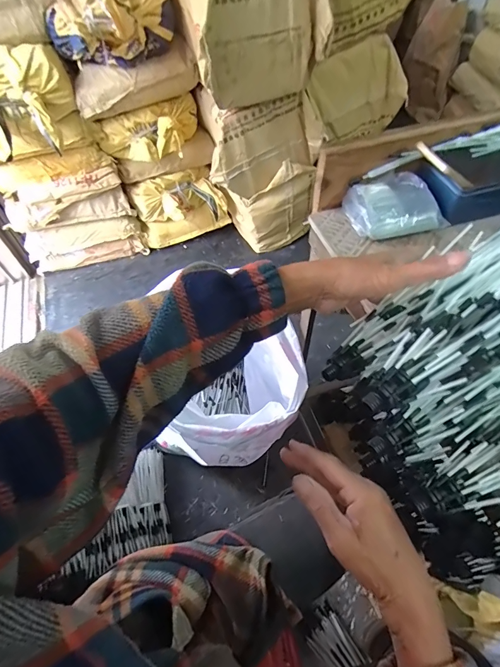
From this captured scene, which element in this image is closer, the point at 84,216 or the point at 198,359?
the point at 198,359

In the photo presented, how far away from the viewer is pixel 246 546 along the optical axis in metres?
0.465

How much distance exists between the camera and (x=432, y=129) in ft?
1.689

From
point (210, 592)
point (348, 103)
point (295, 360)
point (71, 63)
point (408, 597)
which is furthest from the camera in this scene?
point (348, 103)

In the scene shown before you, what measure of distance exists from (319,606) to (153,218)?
5.084 feet

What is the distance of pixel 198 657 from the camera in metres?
0.349

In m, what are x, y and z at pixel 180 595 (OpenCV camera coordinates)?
(-0.080, 0.302, 0.412)

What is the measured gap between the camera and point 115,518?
0.888 meters

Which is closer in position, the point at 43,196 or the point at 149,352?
the point at 149,352

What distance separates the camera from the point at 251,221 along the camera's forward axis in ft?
5.136

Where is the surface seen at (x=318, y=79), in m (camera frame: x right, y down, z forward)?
(0.252, -0.934, 1.316)

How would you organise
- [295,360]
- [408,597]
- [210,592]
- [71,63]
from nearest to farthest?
[408,597], [210,592], [295,360], [71,63]

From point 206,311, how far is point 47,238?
1.572m

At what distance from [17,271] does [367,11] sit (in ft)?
5.680

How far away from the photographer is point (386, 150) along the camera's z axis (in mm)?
508

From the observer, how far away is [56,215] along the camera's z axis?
57.74 inches

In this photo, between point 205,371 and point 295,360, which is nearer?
point 205,371

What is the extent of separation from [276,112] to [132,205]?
0.711m

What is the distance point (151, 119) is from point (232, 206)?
453 millimetres

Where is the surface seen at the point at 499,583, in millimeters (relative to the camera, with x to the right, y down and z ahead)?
(444, 445, 635)

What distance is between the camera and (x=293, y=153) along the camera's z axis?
1.435 m

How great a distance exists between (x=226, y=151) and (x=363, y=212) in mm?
958

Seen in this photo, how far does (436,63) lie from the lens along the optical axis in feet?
7.134
